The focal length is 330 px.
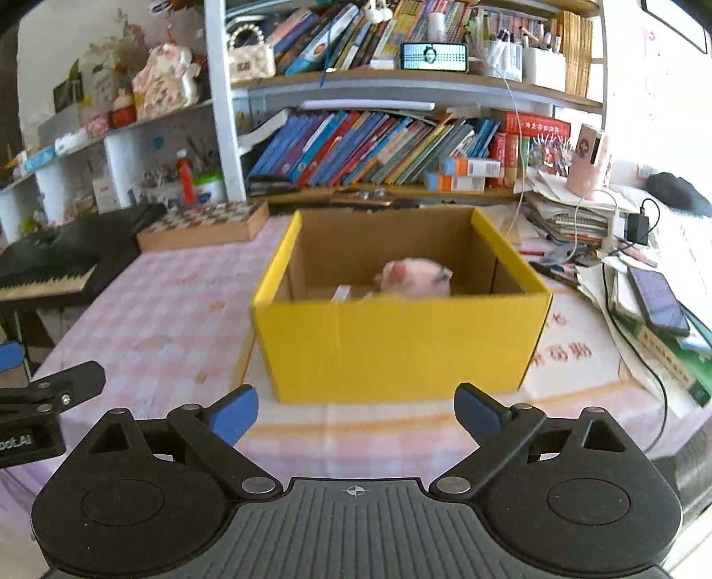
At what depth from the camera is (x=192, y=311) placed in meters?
0.442

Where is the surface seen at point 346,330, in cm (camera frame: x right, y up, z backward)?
(-0.9, -1.7, -25.0)

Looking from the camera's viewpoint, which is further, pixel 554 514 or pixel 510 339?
pixel 510 339

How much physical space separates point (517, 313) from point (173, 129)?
1126 mm

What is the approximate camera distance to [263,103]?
32.41 inches

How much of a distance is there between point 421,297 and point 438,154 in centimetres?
55.5

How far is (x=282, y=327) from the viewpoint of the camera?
249 mm

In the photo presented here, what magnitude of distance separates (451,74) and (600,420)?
0.742 meters

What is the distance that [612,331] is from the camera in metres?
0.356

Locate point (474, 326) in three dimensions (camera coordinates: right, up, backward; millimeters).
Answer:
(91, -14, -250)

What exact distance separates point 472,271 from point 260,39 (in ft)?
2.188

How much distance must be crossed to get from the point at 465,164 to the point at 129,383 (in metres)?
0.779

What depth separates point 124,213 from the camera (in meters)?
0.711

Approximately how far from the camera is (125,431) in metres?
0.065

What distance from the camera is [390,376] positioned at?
0.280 m

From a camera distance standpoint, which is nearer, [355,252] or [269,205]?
[355,252]

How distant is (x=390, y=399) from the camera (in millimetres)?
300

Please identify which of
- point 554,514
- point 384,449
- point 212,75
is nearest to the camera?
point 554,514

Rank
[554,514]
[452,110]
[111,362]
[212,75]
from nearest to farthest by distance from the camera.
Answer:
[554,514]
[111,362]
[212,75]
[452,110]

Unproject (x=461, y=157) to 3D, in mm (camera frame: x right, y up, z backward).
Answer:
(246, 358, -710)

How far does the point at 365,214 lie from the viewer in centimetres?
41.1

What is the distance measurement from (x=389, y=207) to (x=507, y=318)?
44.6 cm

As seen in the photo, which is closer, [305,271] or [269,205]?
[305,271]
